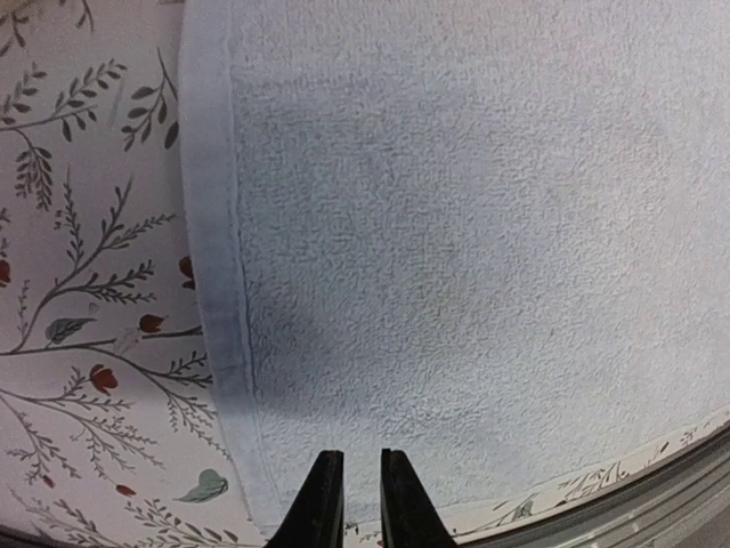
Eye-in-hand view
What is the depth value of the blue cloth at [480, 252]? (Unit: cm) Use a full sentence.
The blue cloth at [480, 252] lies at roughly 12.3cm from the camera.

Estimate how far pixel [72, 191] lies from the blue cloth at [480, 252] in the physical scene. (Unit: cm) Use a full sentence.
The blue cloth at [480, 252] and pixel [72, 191] are 13.4cm apart.

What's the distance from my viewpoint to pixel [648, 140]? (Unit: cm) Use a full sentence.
The camera sees pixel [648, 140] at a depth of 12.4cm.

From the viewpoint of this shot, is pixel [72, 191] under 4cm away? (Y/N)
N

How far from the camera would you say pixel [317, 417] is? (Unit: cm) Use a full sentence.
Measured from the camera, pixel [317, 417] is 12.9cm away.

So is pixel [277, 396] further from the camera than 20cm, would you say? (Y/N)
N

